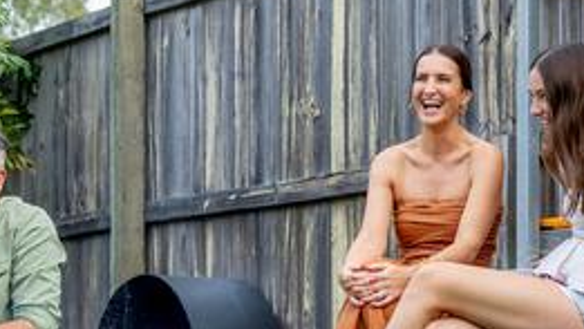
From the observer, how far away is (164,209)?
8616mm

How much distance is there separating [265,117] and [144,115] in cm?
85

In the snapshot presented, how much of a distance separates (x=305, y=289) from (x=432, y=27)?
1.18 m

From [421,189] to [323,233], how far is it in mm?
1681

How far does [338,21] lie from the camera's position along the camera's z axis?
7.82 m

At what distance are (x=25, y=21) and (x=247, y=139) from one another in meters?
26.4

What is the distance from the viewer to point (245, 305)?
25.6 ft

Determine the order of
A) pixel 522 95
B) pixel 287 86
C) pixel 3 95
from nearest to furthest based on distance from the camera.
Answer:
pixel 522 95 < pixel 287 86 < pixel 3 95

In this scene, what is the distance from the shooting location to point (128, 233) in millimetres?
8734

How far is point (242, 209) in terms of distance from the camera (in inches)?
322

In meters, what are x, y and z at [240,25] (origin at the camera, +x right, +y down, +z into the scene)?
(-0.21, -0.56, 8.33)

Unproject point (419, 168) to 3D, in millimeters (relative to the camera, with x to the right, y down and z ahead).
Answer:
(377, 14, 6182)

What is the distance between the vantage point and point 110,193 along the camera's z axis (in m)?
8.86

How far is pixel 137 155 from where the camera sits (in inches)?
344

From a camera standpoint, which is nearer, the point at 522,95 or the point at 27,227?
the point at 27,227

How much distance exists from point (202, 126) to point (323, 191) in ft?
2.96

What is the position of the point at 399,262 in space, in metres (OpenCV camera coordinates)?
(0.31, 0.29, 6.04)

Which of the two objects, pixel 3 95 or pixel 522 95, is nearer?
pixel 522 95

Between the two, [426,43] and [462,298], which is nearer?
[462,298]

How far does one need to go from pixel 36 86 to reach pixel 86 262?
3.11 feet

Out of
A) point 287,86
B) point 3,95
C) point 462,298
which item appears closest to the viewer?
point 462,298

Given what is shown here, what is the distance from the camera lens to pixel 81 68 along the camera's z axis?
9238mm

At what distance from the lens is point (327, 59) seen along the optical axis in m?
7.85
